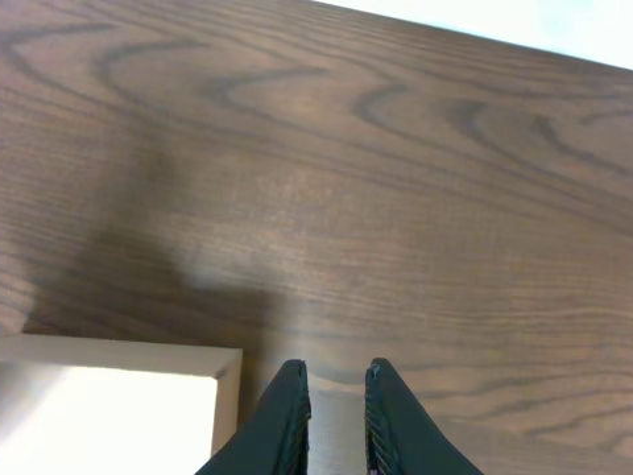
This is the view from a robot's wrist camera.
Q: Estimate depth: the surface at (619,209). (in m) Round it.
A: About 0.38 meters.
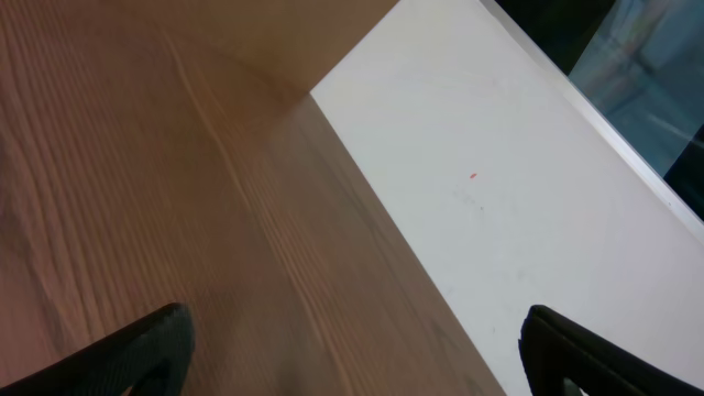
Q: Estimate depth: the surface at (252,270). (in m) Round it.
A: About 0.33 meters.
